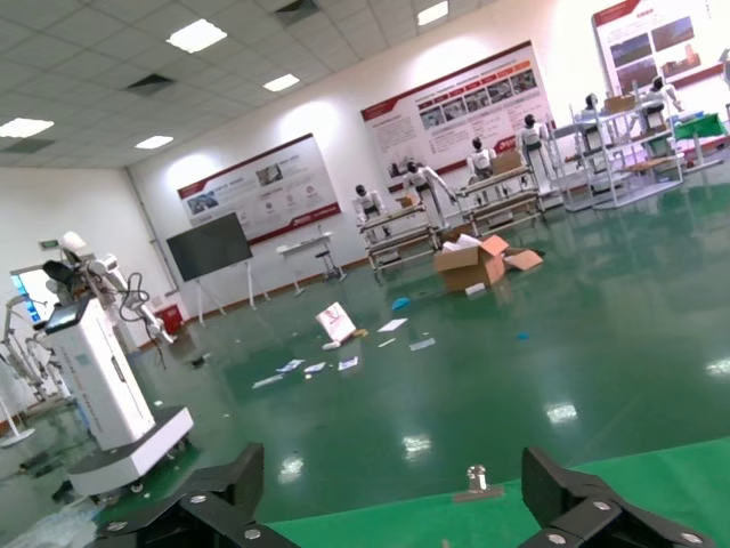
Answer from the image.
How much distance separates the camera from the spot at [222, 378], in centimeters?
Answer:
437.1 centimeters
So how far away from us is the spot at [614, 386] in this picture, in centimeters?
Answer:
207.2 centimeters
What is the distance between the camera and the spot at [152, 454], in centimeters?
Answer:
256.7 centimeters
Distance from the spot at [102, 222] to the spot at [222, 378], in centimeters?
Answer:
485.9 centimeters
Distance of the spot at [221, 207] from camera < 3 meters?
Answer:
no
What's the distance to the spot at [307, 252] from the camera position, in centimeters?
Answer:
811.9 centimeters
